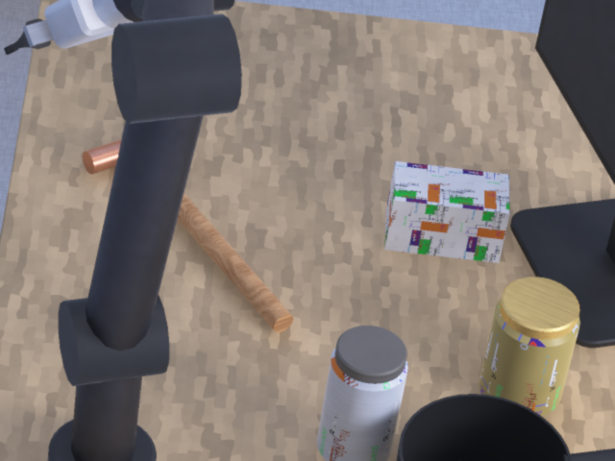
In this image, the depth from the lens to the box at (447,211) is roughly 2.83 meters.
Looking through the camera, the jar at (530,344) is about 2.63 meters away.
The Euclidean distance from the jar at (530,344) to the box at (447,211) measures 0.26 meters.
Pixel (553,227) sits 2.92 meters from the camera.
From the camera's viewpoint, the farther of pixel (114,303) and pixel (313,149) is pixel (313,149).
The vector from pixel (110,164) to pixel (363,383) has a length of 0.51 meters.
